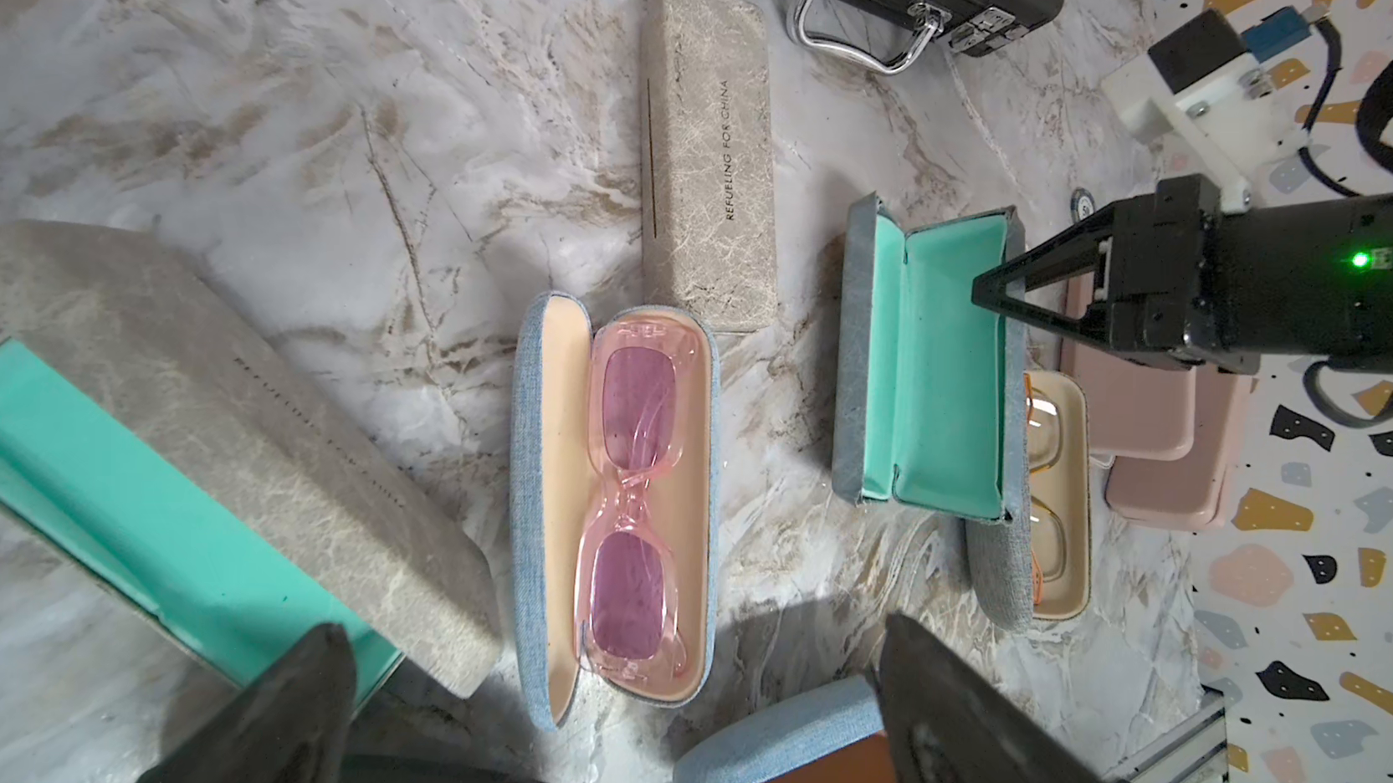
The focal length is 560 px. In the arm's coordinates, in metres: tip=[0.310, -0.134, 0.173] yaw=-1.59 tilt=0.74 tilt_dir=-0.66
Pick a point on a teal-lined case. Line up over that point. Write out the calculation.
Teal-lined case: pixel (925, 363)
Going straight down, the gripper lands at: (446, 509)
Gap right in the image ~ 0.277 m
Gap up in the image ~ 0.054 m
Image right, in the arm's axes = (cos(yaw), sin(yaw)) = (cos(-1.59), sin(-1.59)) = (-0.019, -1.000)
Image up, in the arm's axes = (-sin(yaw), cos(yaw)) = (1.000, -0.019)
Move = gap right * image right + gap up * image up = 0.277 * (-0.019, -1.000) + 0.054 * (1.000, -0.019) = (0.049, -0.278) m
Target = tip + move = (0.310, -0.134) + (0.049, -0.278) = (0.359, -0.412) m
Distance to move = sqrt(0.049**2 + (-0.278)**2) = 0.282 m
Lined up already (within 0.02 m)? 0.282 >= 0.02, so no
